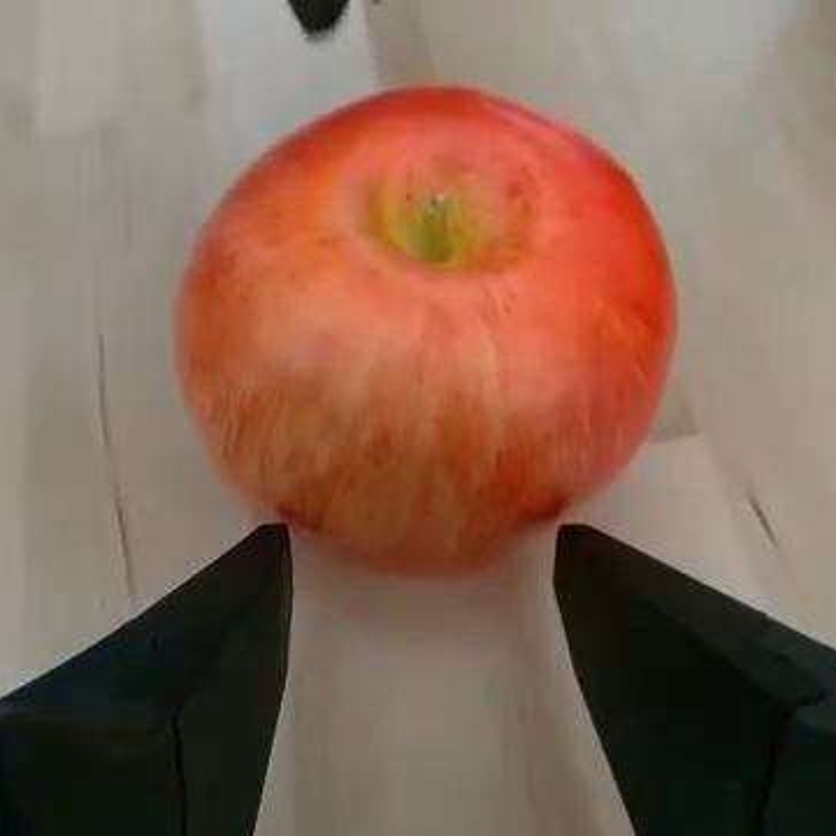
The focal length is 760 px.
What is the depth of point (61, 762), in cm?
4.0
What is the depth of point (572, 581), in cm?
10.0
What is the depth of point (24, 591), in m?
0.146
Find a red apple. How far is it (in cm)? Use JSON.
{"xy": [423, 349], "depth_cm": 9.0}
